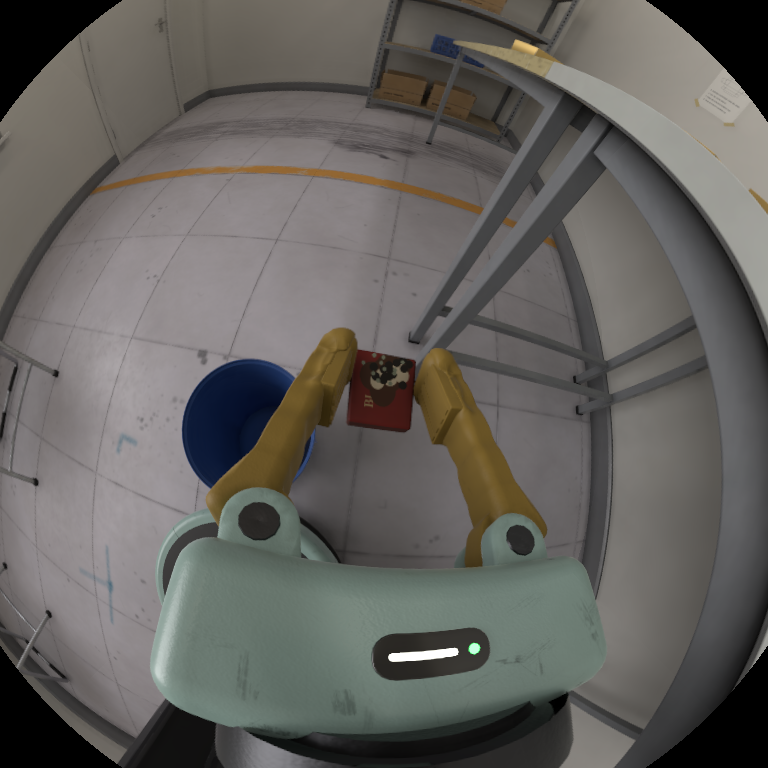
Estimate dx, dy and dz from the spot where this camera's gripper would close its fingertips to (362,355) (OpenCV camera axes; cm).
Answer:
(-1.2, -0.5, 0.5)

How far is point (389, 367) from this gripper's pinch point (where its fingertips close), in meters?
0.005

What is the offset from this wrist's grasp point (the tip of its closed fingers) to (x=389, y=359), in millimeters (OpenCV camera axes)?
(1, -4, 7)

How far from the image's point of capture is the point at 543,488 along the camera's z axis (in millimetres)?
763

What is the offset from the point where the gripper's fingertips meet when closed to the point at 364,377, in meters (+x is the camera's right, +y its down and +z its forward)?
(-0.011, 0.006, 0.000)

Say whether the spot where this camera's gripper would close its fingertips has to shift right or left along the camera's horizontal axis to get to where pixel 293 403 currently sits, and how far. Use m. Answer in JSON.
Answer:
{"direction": "left", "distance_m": 0.030}

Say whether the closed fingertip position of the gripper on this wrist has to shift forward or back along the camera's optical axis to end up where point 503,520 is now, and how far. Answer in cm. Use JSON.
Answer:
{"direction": "back", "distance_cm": 7.2}

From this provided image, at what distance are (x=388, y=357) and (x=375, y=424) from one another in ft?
0.120

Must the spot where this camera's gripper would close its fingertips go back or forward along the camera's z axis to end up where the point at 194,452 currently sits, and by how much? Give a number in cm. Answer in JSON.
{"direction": "forward", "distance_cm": 26.6}

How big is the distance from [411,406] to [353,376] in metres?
0.031

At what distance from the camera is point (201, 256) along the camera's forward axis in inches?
30.72

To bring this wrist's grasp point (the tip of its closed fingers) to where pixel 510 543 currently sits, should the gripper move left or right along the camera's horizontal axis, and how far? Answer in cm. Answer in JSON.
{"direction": "right", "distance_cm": 3.0}

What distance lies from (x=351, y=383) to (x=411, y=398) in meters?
0.030

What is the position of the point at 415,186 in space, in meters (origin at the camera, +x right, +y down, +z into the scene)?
(0.149, -0.932, 1.088)

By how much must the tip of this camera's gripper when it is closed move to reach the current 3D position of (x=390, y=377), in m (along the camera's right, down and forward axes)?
(0.002, 0.006, 0.003)

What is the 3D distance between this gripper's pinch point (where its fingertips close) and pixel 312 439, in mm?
336

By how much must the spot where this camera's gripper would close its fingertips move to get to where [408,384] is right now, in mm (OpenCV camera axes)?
(11, 9, 4)

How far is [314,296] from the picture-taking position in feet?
2.652

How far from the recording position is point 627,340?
2.452 ft

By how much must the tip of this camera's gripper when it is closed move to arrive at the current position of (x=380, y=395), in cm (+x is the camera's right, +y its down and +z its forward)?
(-0.3, 1.4, -0.3)
